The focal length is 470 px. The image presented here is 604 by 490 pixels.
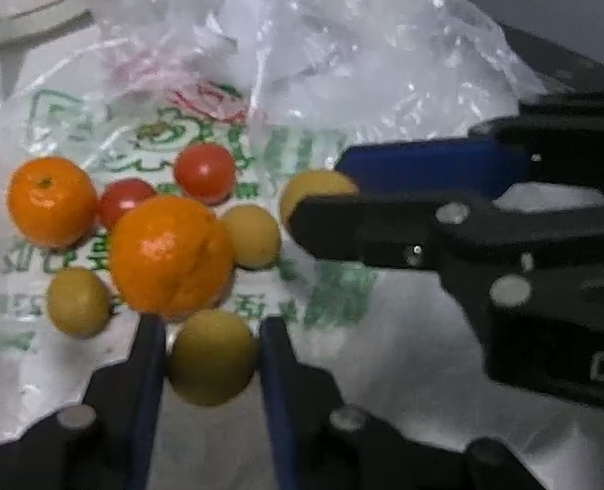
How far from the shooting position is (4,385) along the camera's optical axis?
0.143 m

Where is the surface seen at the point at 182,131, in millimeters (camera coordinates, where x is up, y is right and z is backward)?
(61, -63, -239)

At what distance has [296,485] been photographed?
72 millimetres

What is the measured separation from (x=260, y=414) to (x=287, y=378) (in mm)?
67

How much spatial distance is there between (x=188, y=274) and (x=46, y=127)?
121mm

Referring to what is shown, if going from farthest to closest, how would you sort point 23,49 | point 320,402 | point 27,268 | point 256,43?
point 23,49
point 256,43
point 27,268
point 320,402

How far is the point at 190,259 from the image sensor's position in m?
0.148

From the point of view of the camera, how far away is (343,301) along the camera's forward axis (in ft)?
0.607

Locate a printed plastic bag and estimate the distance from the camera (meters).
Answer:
(196,117), 0.244 meters

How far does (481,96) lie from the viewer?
8.41 inches

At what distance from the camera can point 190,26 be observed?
0.690 feet

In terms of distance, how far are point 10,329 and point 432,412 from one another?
0.542 feet

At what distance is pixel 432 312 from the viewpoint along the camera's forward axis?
18.2cm

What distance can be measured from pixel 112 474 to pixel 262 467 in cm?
8.7

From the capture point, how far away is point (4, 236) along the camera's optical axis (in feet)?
0.582

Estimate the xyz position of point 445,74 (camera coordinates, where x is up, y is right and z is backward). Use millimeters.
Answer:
(85, 77, -224)

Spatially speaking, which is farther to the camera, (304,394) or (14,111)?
(14,111)

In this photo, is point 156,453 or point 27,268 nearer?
point 156,453
